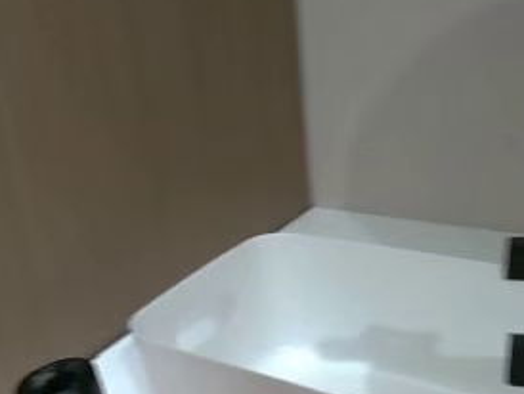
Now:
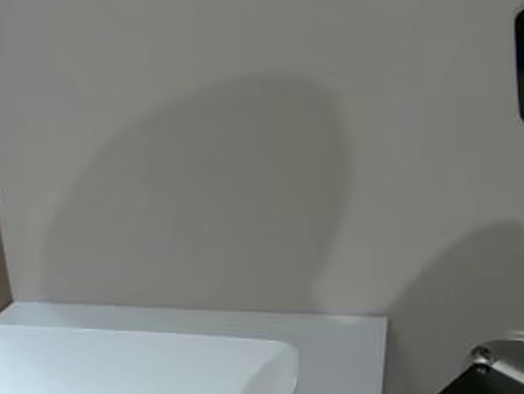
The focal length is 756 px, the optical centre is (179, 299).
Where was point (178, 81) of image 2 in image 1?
out of view
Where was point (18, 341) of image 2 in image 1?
[309, 252]
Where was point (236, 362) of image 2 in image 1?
out of view
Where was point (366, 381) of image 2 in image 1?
out of view
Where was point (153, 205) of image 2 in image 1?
[475, 114]
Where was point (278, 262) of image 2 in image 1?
out of view
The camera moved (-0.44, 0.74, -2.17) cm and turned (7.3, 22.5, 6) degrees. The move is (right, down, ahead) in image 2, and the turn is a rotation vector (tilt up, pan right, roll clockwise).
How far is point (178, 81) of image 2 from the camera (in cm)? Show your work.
Match in image 1: out of view, so can't triangulate
Depth ≈ 85.4 cm
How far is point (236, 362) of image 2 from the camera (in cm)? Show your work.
Match in image 1: out of view, so can't triangulate
Depth ≈ 62.5 cm
